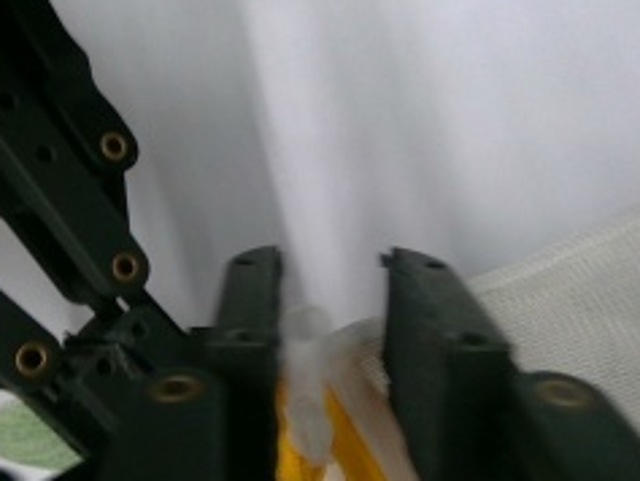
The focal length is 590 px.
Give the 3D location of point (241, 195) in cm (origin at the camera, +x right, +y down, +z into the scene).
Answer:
(-2.2, -1.2, 15.9)

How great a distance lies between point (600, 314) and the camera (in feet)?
0.48

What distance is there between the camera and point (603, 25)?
155 mm

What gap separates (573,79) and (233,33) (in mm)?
91

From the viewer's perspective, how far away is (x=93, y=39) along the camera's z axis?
16.8cm

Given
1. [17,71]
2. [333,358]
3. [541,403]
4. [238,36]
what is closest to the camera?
[541,403]

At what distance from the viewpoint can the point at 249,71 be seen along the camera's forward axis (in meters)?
0.16

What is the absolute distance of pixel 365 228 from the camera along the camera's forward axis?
0.15 metres

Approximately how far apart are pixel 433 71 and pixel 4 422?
154 mm

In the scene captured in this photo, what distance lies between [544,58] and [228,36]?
8.4 centimetres

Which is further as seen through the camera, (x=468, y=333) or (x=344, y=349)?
(x=344, y=349)

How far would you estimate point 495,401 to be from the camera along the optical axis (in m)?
0.07

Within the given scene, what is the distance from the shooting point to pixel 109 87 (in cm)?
16.5

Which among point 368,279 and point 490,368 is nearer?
point 490,368

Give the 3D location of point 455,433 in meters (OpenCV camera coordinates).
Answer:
(0.016, 0.023, 0.072)

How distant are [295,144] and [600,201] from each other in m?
0.08

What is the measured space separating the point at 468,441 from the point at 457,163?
95 millimetres

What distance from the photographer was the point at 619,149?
15.1cm

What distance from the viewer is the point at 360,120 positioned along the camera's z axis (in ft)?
0.52

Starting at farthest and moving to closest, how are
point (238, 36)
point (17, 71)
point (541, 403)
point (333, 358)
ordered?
point (238, 36) > point (333, 358) > point (17, 71) > point (541, 403)

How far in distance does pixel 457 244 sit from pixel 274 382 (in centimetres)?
9.1

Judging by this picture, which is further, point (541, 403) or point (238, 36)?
point (238, 36)

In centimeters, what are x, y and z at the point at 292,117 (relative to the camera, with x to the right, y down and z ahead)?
(-0.8, -3.3, 16.1)
